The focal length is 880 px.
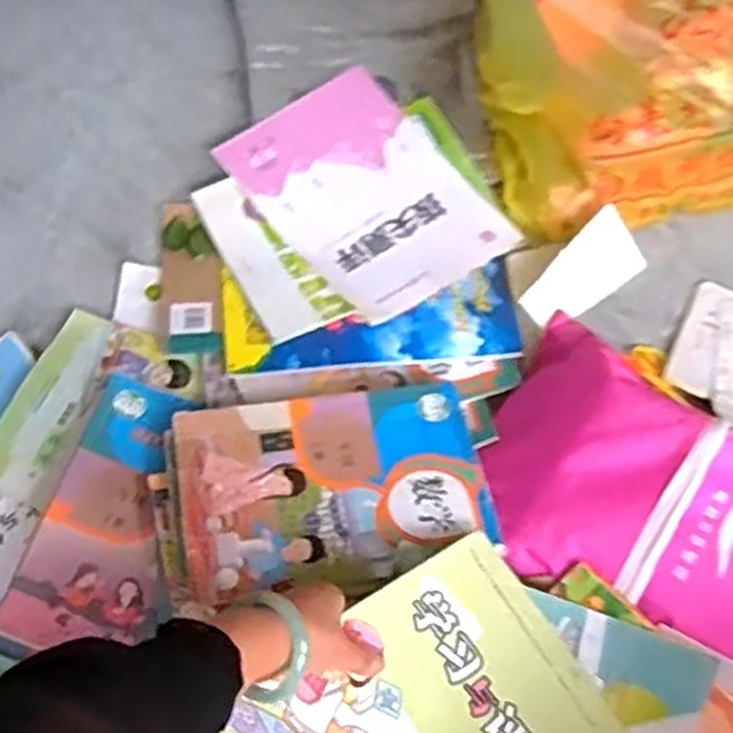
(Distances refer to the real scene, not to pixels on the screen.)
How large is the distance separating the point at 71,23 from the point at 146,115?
15.7cm

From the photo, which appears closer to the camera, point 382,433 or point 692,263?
point 382,433

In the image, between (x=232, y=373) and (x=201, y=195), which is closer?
(x=232, y=373)

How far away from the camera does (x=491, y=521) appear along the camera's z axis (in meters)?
0.723

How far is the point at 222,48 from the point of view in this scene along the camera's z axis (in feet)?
3.504

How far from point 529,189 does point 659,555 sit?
0.413 meters

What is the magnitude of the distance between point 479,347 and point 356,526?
235 millimetres

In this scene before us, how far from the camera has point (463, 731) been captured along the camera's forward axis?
60.1 cm

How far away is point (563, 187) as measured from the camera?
3.035 ft

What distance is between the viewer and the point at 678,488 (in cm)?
71.5

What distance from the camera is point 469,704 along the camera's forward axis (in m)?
0.616

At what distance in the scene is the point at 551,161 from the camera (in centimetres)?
92.7

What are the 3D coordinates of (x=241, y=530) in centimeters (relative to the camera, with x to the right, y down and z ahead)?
(-10.4, 13.7, 71.7)

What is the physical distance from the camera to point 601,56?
89.4 centimetres

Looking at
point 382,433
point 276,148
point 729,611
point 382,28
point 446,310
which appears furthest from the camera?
point 382,28

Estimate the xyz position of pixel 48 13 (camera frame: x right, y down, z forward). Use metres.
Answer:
(-0.373, -0.405, 1.085)

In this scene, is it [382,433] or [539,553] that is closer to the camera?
[539,553]

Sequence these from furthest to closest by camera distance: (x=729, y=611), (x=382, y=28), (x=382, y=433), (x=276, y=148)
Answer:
(x=382, y=28) > (x=276, y=148) > (x=382, y=433) > (x=729, y=611)

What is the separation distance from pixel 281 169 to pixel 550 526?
484 mm

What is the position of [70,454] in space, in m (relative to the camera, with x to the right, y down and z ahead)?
(-0.263, 0.079, 0.768)

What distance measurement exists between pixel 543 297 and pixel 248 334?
287mm

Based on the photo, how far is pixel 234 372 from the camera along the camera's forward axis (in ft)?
2.734

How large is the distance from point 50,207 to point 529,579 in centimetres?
63.8
